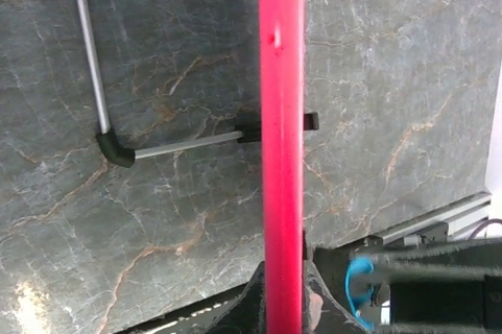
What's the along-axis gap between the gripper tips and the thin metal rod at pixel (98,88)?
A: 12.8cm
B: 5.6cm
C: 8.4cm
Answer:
A
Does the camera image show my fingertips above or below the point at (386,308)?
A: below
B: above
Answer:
B
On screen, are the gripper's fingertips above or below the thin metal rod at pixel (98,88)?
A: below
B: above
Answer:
A
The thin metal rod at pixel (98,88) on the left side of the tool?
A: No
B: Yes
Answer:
B
